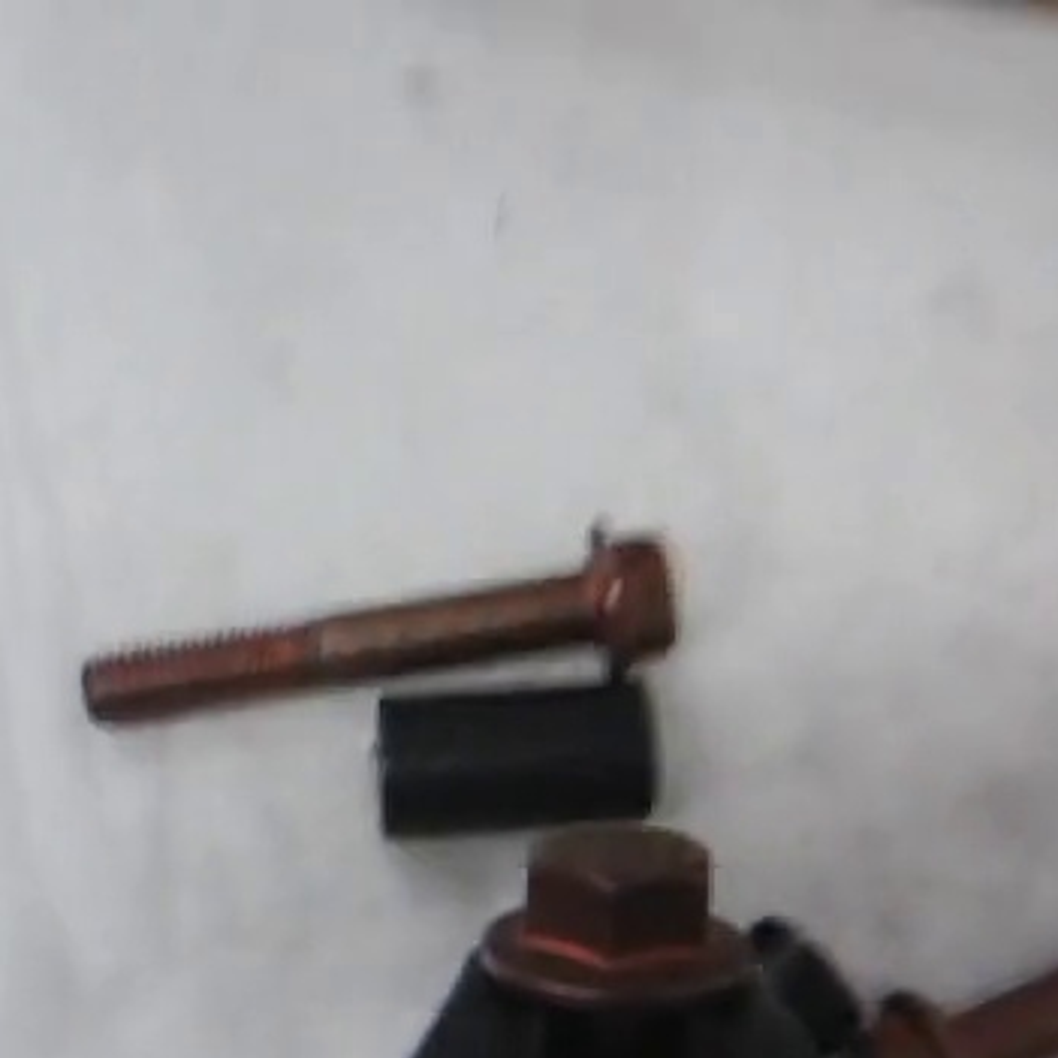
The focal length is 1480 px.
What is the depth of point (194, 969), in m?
0.159
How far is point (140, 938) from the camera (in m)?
0.159
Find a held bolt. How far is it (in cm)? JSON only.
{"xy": [622, 908], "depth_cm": 10.4}
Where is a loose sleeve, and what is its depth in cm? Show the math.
Location: (519, 758)
Opposite edges: (379, 770), (655, 745)
Size in the image = sqrt((655 - 379)**2 + (770 - 745)**2) = 277 px
True size ~ 3.0 cm
Depth = focal length * true size / size in the image = 1480 * 3.0 / 277 = 16.0 cm
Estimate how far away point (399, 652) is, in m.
0.164
